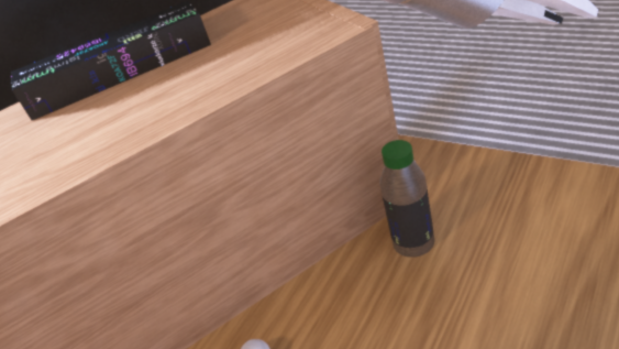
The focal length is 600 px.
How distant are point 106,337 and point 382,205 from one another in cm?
32.4

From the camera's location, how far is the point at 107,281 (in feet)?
1.754

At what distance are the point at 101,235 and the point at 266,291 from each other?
206 millimetres

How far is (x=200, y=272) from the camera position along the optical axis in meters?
0.588

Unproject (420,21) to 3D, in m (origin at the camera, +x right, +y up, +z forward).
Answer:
(0.512, 0.704, 2.726)

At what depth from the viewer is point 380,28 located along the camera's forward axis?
276.7cm

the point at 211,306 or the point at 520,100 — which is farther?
the point at 520,100

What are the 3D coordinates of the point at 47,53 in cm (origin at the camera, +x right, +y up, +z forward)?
(-32.5, 15.1, 73.7)

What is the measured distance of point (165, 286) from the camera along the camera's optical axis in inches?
22.56

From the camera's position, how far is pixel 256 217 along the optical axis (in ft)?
1.952

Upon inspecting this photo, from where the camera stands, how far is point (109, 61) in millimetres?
580

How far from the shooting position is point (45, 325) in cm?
52.1

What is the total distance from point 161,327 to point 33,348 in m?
0.117

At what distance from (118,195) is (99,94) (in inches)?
5.54

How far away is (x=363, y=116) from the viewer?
2.001ft

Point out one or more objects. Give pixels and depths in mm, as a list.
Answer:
- box (109, 60): 580 mm
- bottle (406, 200): 594 mm
